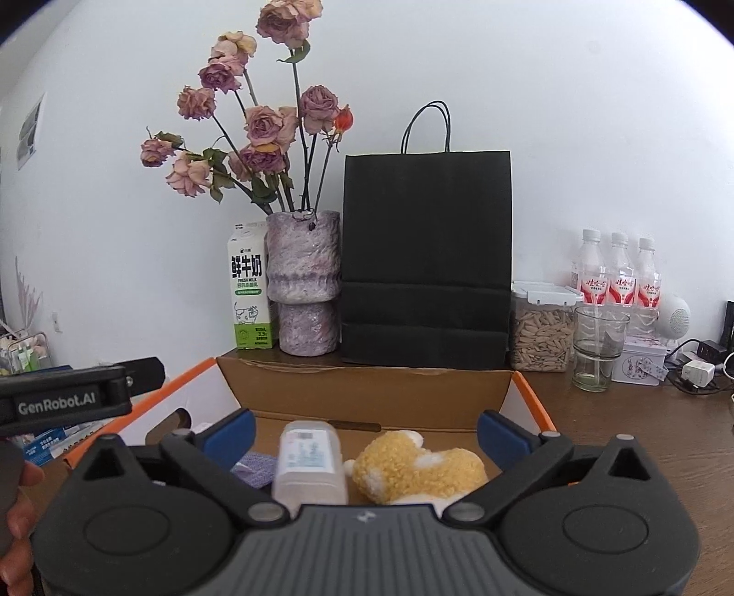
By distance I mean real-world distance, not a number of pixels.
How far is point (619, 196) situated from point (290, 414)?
638mm

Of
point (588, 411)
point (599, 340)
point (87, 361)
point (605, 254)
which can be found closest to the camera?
point (588, 411)

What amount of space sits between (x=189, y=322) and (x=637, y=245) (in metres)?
0.994

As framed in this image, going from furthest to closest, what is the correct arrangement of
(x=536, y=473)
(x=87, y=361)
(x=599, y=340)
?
1. (x=87, y=361)
2. (x=599, y=340)
3. (x=536, y=473)

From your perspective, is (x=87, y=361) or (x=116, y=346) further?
(x=87, y=361)

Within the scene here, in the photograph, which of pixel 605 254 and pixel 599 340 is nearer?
pixel 599 340

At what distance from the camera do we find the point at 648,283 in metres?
0.440

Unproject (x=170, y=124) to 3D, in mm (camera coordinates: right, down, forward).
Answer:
(-500, -525, 642)

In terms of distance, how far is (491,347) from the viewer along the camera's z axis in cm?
48.0

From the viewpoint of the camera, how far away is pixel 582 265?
1.553ft

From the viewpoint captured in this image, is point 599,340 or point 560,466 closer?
point 560,466

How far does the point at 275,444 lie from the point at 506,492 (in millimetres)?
298

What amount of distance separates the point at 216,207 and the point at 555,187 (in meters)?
0.683

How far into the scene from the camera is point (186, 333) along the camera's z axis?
2.579 ft

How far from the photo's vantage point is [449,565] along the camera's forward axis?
4.2 cm

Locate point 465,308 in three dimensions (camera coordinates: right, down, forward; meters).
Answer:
(0.141, -0.033, 0.478)

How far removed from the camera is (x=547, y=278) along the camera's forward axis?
53.4 cm

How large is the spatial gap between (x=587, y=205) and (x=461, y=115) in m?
0.272

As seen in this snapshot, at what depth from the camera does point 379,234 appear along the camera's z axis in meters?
0.492

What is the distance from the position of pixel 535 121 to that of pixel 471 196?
9.20 inches

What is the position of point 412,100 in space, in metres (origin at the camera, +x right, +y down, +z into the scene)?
(0.080, -0.415, 0.507)

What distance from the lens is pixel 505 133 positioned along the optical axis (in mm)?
484

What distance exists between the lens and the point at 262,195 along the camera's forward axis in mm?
508
